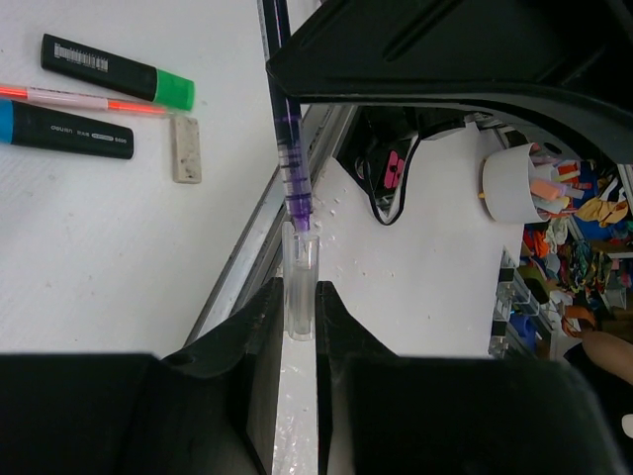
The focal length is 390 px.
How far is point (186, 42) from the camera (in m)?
0.334
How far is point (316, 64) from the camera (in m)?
0.116
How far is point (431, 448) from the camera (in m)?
0.029
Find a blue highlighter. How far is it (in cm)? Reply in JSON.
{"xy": [27, 126], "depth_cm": 23.5}
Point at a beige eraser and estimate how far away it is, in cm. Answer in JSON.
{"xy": [185, 133], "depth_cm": 31.4}
